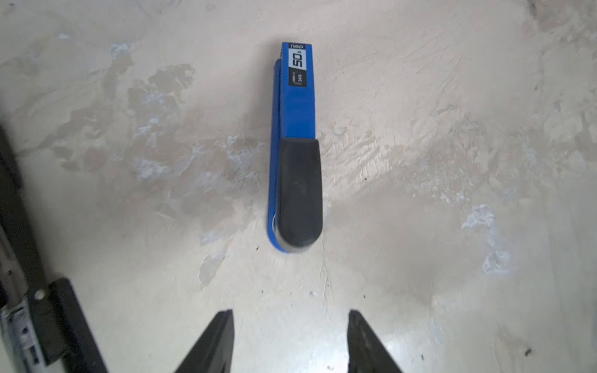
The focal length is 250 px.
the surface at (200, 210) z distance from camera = 204 millimeters
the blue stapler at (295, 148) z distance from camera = 160 millimeters
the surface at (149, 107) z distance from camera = 207 millimeters
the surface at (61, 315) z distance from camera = 176 millimeters
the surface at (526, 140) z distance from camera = 247 millimeters
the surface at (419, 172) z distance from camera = 230 millimeters
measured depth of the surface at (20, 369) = 153 millimeters
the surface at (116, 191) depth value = 197 millimeters
